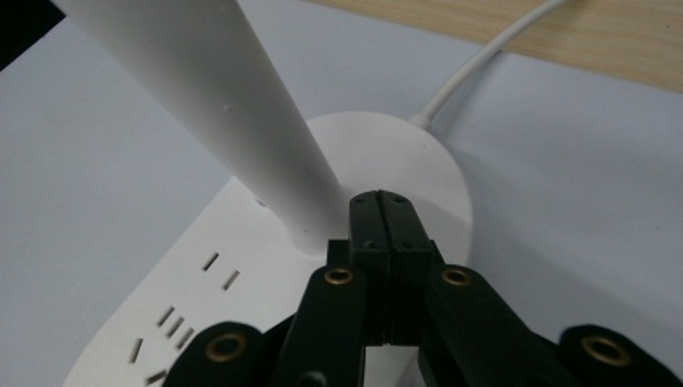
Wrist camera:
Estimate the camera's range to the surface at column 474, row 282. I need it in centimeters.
7
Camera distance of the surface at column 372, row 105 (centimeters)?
19
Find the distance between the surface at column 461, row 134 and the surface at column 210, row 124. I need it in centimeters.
13
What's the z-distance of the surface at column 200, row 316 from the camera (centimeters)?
12
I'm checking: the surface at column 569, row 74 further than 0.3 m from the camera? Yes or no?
no
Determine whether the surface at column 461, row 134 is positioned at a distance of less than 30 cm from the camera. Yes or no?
yes
